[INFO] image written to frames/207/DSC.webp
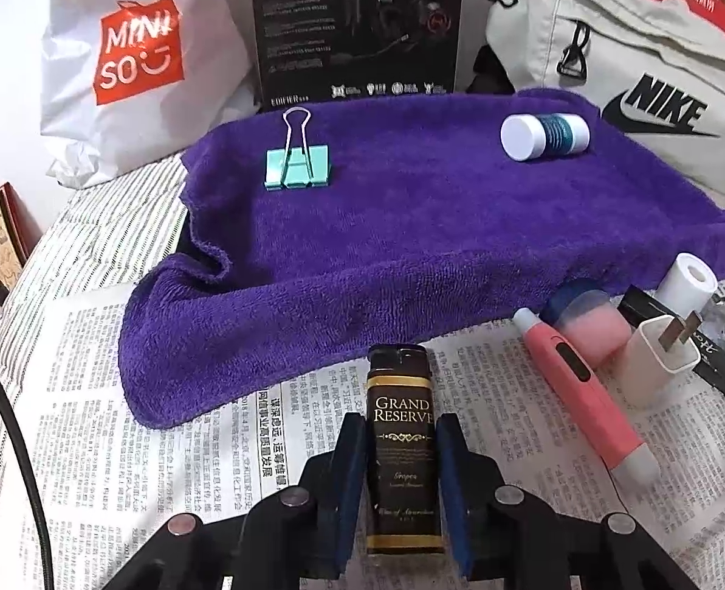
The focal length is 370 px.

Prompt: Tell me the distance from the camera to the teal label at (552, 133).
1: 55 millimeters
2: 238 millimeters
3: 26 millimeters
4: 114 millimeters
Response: 2: 238 millimeters

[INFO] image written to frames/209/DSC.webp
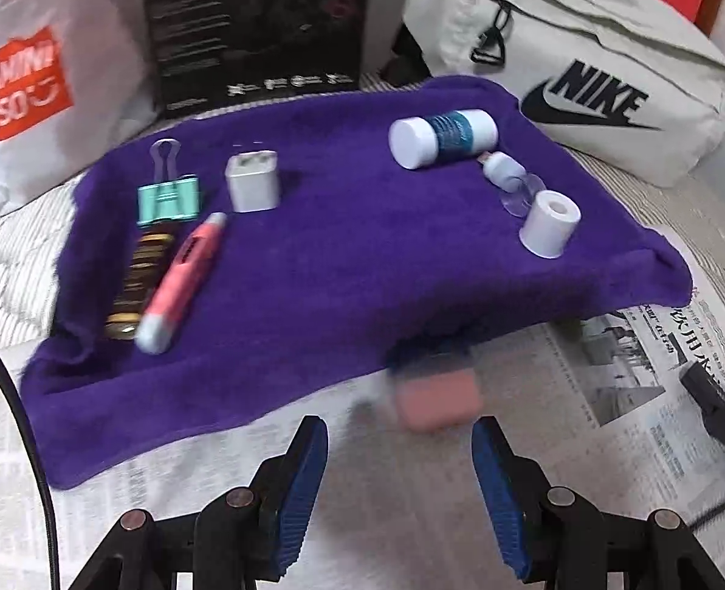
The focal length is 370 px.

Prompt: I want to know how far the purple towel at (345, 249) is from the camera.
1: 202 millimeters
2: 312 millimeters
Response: 1: 202 millimeters

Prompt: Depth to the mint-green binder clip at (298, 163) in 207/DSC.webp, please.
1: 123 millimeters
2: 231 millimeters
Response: 2: 231 millimeters

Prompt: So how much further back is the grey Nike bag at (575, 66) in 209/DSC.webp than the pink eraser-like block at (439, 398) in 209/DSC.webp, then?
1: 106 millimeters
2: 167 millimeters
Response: 1: 106 millimeters

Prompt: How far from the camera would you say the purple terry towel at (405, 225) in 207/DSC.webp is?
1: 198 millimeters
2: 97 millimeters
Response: 1: 198 millimeters

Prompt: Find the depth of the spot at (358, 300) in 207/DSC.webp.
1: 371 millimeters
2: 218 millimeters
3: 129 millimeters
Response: 3: 129 millimeters

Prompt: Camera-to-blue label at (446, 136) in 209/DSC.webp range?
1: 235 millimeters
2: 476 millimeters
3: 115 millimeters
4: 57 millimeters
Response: 1: 235 millimeters

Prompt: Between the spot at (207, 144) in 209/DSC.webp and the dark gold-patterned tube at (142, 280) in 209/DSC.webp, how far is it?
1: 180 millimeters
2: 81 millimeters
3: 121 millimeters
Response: 3: 121 millimeters

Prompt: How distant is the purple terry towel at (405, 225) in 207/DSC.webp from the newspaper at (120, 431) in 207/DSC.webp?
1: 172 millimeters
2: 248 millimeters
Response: 1: 172 millimeters

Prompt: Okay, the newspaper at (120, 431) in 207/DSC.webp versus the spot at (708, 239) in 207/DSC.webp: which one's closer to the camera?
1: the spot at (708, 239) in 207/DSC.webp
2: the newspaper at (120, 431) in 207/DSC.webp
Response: 2: the newspaper at (120, 431) in 207/DSC.webp

